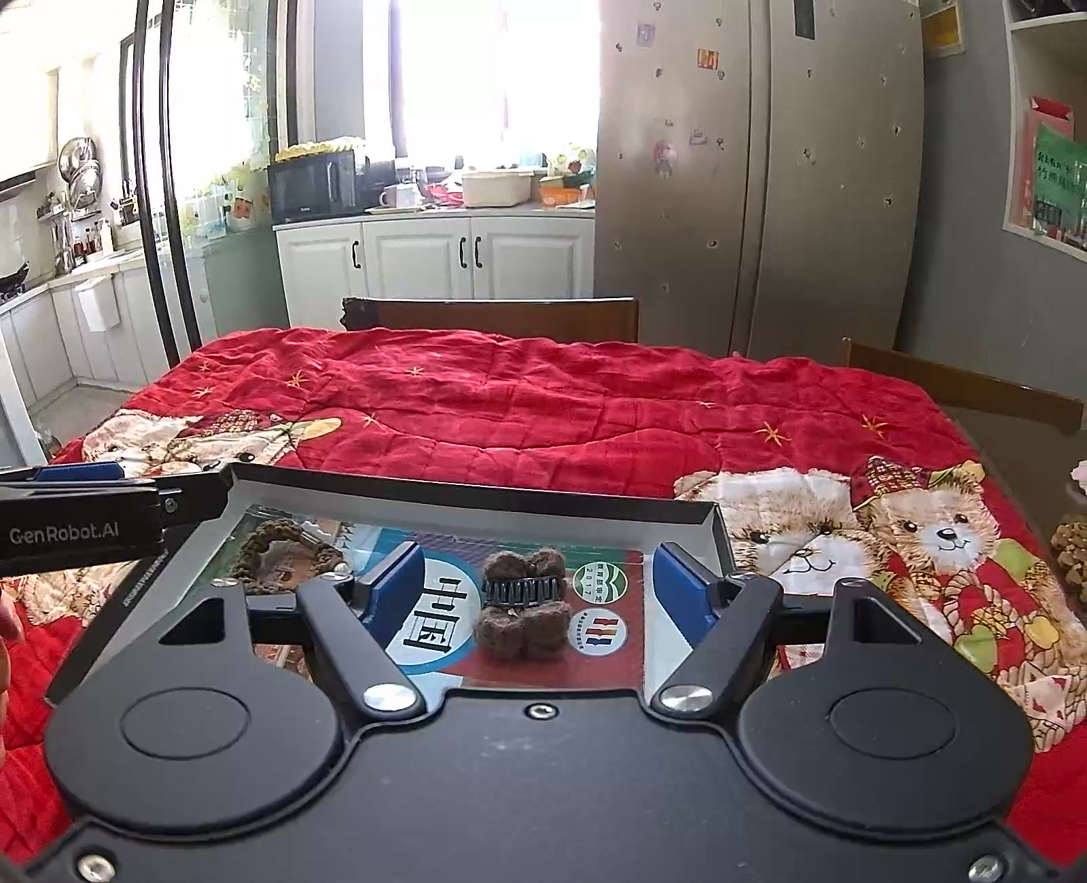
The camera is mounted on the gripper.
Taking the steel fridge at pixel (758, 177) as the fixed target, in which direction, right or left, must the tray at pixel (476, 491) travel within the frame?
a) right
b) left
a) right
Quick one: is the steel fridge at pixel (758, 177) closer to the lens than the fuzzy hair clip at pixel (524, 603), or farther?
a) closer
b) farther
b) farther
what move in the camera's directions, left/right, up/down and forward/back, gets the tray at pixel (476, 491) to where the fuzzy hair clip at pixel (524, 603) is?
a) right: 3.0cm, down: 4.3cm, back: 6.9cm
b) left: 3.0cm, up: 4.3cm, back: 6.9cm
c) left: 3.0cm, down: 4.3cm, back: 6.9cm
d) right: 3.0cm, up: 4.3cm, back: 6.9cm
a) right: 3.0cm, down: 4.3cm, back: 6.9cm
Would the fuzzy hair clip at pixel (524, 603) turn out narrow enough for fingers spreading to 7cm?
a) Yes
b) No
a) Yes
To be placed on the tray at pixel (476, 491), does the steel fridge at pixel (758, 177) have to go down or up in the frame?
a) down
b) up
a) down
